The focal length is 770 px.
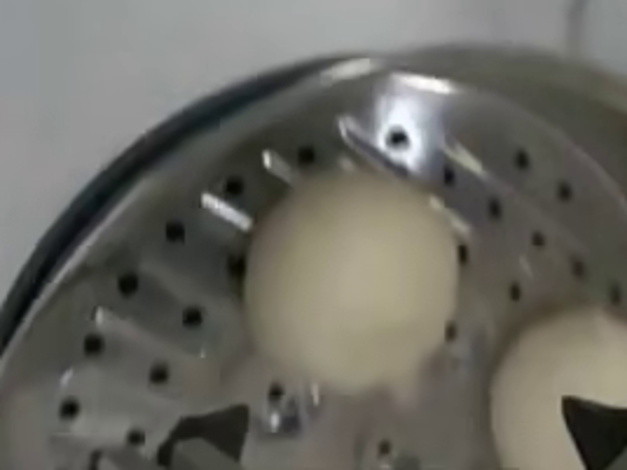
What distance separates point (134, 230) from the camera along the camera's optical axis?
10.25 inches

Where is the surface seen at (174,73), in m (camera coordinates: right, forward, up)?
(-0.071, 0.404, 0.083)

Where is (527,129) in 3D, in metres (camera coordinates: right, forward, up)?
(0.085, 0.299, 0.042)

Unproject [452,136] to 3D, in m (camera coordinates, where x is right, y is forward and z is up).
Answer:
(0.053, 0.290, 0.037)

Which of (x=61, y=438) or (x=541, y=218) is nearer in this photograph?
(x=61, y=438)

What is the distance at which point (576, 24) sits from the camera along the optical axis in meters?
0.468

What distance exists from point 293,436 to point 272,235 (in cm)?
8.1

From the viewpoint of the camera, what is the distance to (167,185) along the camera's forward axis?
10.04 inches

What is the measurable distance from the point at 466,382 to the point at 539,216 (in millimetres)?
74

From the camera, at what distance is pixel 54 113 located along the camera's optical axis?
389 millimetres

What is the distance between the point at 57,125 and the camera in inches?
15.38

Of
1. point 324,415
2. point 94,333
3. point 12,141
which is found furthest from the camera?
point 12,141

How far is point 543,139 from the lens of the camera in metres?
0.302

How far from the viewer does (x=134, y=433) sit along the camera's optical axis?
0.274 meters

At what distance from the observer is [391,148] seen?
0.938 ft

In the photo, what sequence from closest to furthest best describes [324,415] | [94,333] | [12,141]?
[94,333] → [324,415] → [12,141]

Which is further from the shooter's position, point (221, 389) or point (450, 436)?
point (450, 436)

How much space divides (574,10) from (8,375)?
0.384 meters

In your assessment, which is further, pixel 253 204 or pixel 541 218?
pixel 541 218

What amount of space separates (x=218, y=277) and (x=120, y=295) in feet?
0.109

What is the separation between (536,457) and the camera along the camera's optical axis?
30.8 centimetres

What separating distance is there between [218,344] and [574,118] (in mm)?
156

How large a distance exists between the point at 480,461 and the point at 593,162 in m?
0.133
